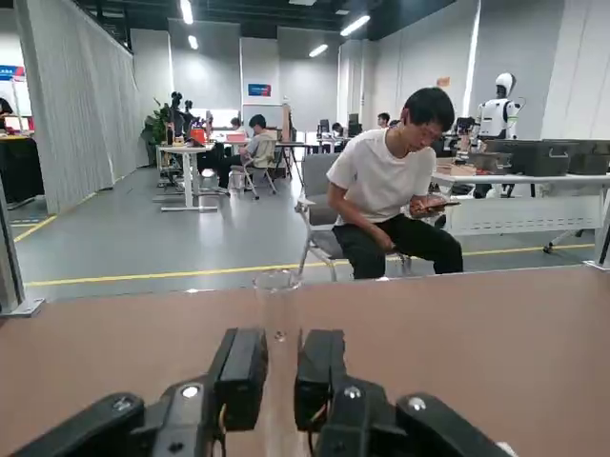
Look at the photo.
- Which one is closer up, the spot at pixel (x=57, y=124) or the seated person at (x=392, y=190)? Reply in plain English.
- Comparing the spot at pixel (x=57, y=124) with the seated person at (x=392, y=190), the nearer to the camera is the seated person at (x=392, y=190).
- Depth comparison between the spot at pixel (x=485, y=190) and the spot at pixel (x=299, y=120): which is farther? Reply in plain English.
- Of the spot at pixel (x=485, y=190) and the spot at pixel (x=299, y=120), the camera is farther from the spot at pixel (x=299, y=120).
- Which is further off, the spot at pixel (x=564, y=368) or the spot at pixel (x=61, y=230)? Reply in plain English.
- Of the spot at pixel (x=564, y=368) and the spot at pixel (x=61, y=230), the one farther from the camera is the spot at pixel (x=61, y=230).
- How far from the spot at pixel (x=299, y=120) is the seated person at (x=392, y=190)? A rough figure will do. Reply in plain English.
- The segment joining the seated person at (x=392, y=190) and the spot at pixel (x=299, y=120) has a length of 5.3 metres.
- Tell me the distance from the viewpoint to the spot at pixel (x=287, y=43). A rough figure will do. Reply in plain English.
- In this image, the depth of the spot at pixel (x=287, y=43) is roughly 6.1 metres.
